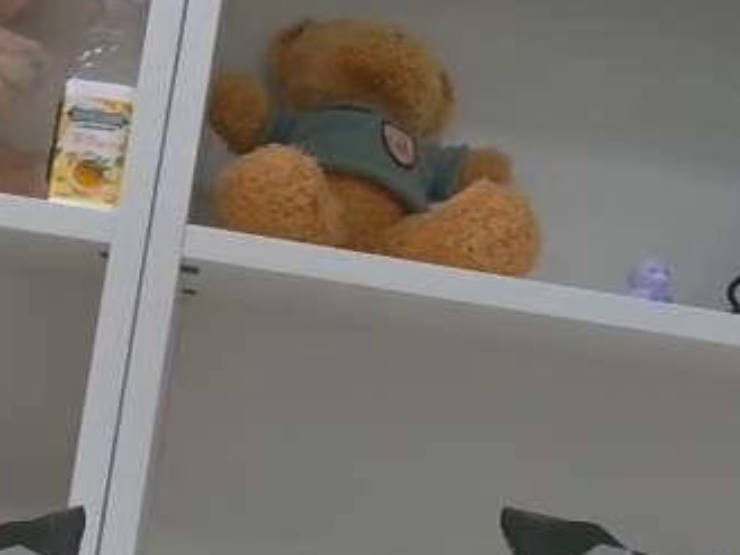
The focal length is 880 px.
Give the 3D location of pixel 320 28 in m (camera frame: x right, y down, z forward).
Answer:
(-0.038, -0.187, 0.674)

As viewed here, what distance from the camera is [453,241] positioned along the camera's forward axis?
54.5 centimetres

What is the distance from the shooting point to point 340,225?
0.545m

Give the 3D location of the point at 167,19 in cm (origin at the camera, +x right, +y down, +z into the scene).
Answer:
(-11.1, -14.2, 48.1)

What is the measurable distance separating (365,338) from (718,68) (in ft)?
1.286

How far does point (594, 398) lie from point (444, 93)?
0.281 metres

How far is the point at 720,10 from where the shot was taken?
82.3cm

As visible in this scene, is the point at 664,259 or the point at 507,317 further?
the point at 664,259

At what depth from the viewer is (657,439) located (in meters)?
0.765

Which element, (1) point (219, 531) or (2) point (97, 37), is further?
(1) point (219, 531)

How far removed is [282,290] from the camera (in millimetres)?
561

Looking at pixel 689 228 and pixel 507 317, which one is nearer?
pixel 507 317

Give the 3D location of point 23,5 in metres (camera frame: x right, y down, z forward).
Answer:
(-0.260, -0.205, 0.644)

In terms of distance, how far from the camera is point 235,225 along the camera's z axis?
1.629 feet

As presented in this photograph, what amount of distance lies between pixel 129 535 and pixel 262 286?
0.575ft

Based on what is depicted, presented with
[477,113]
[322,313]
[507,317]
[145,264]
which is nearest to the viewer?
[145,264]

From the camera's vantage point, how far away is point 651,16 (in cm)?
80.9

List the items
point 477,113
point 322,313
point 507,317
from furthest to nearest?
point 477,113
point 322,313
point 507,317

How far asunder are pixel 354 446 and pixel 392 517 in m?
0.066

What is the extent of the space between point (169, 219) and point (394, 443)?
1.075 ft

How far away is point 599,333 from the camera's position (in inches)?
21.89

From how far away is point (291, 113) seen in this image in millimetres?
631

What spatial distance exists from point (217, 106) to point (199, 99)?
5.43 inches
